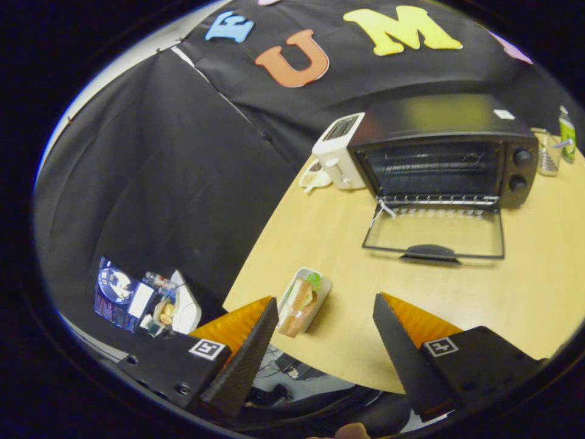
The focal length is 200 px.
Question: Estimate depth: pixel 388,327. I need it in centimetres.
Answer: 9.6

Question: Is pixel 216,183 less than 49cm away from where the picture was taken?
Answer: No.

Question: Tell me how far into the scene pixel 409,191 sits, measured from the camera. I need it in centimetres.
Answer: 36.4

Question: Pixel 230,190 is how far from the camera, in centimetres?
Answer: 91.2

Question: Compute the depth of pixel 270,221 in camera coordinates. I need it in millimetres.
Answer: 670

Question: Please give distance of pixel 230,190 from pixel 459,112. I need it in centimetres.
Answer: 93.0

